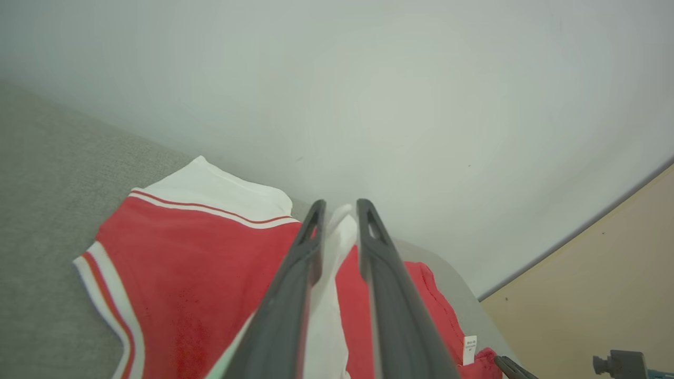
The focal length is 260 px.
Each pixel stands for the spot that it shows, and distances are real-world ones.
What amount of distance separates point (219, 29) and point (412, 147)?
1.294 ft

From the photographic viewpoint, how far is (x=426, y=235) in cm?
73.5

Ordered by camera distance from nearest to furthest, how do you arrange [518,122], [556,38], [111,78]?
[111,78]
[556,38]
[518,122]

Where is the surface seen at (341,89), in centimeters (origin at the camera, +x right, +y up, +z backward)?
(0.6, 18.8, -43.1)

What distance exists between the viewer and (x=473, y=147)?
0.585 metres

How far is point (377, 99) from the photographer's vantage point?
46.0cm

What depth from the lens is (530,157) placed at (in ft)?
2.140

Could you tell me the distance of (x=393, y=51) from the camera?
1.369ft

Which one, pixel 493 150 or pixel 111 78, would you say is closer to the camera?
pixel 111 78

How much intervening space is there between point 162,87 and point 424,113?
1.460ft

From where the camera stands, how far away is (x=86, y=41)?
0.304m

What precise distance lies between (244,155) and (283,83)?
141 mm

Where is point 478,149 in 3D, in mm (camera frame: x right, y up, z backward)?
(329, 121, -594)

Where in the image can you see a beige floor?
(605, 294)

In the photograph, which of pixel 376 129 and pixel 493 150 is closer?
pixel 376 129

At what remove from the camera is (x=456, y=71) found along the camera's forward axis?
46.6 cm

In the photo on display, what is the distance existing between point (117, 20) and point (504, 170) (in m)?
0.805

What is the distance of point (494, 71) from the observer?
48.5 centimetres
